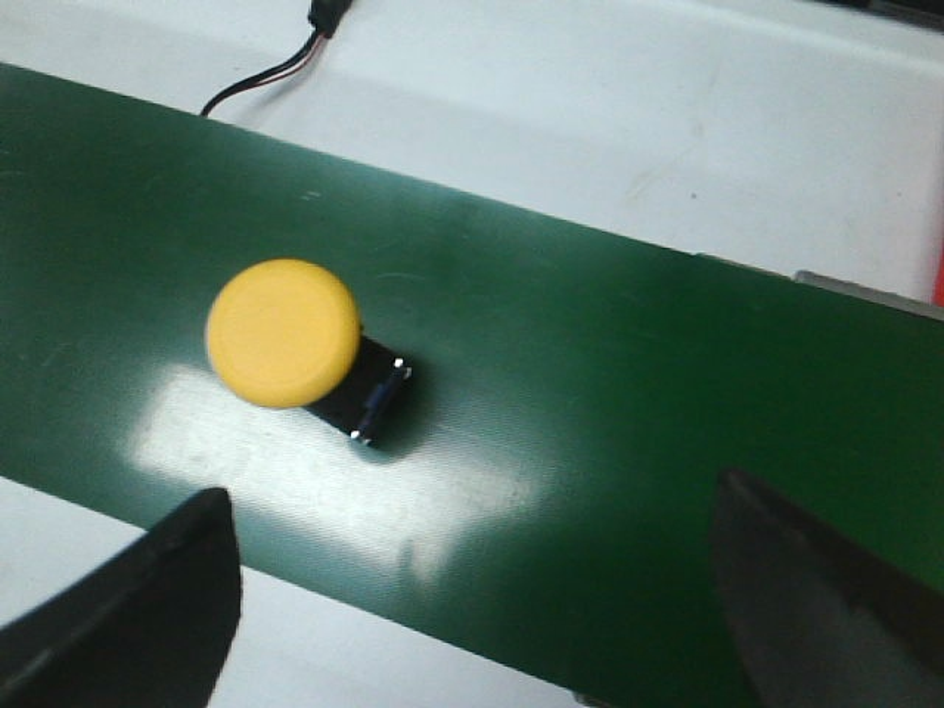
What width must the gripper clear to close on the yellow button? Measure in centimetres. 3.6 cm
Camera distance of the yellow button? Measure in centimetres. 17.1 cm
